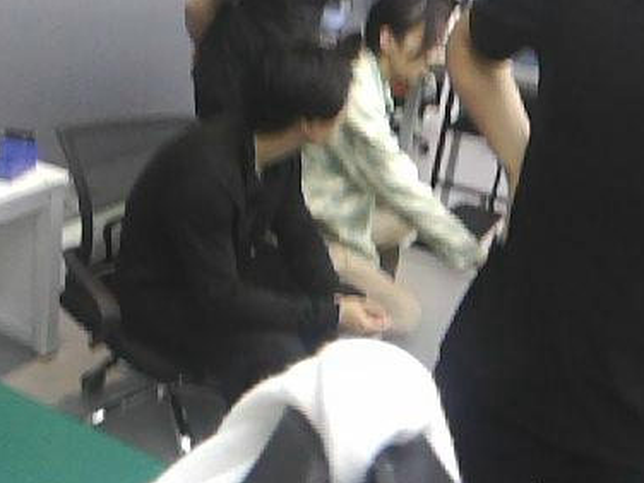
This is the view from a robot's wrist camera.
Operator: Depth reading at the spot at (494, 50)? Round it. Tell me briefly.
Robot: Approximately 93 centimeters.
Operator: How far is the spot at (638, 208) away from the spot at (358, 316)? Round it. Answer in a sentence.
Robot: It comes to 119 centimeters.
Operator: Is distance camera to the spot at (52, 250) smaller than 400 centimeters?
Robot: yep
Operator: does the spot at (358, 316) exceed 400 centimeters in distance from the camera
Robot: nope
Operator: Please tell me the depth of the spot at (53, 319) as seen from the camera. Round it. Tell me briefly.
Robot: Looks like 261 centimeters.
Operator: Does the camera see the spot at (569, 399) from a shorter distance than the spot at (638, 208)?
Robot: nope
Operator: Guess how far the spot at (485, 302) is from the lens. Round it. Tell me briefly.
Robot: Around 105 centimeters.
